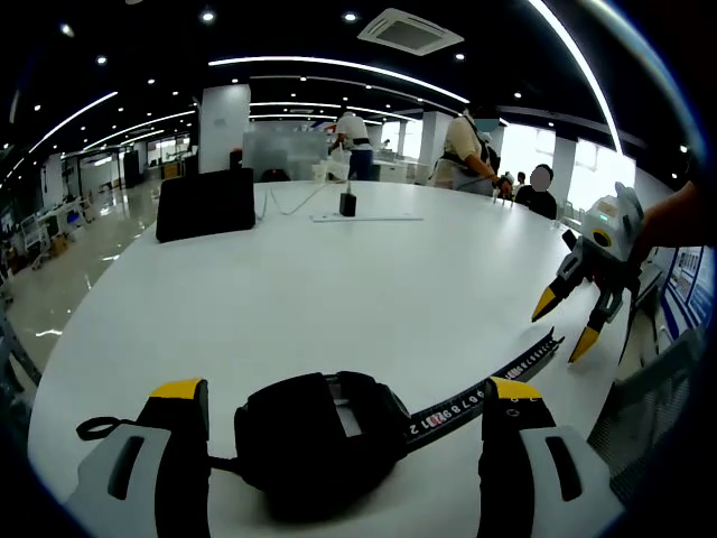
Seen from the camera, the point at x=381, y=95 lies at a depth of 4.827 meters.
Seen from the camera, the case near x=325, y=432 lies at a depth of 0.070 meters.
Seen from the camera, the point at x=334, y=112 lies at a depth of 5.309 meters.
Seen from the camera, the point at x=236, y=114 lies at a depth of 3.763 meters.
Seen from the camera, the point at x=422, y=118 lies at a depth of 5.264 meters.
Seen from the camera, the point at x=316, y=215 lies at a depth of 0.566 meters.
